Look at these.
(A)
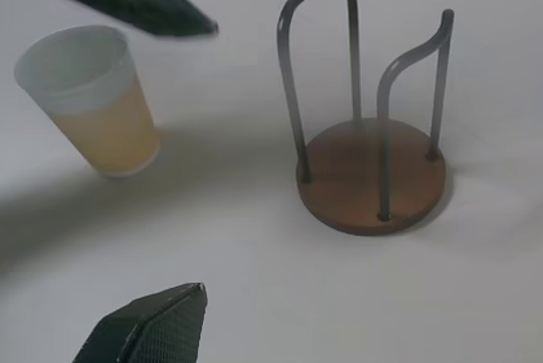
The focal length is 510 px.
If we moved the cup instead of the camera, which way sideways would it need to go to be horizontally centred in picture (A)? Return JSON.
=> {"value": "right"}
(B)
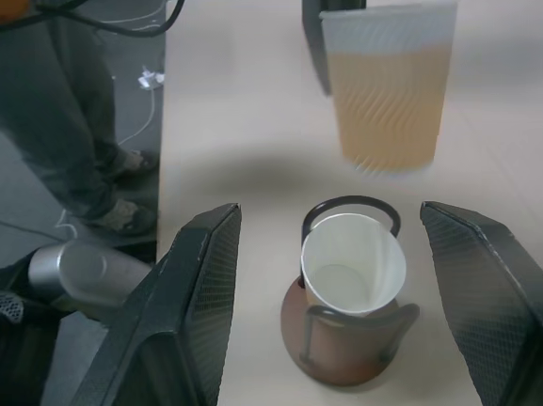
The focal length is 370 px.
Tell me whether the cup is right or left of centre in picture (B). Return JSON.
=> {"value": "right"}
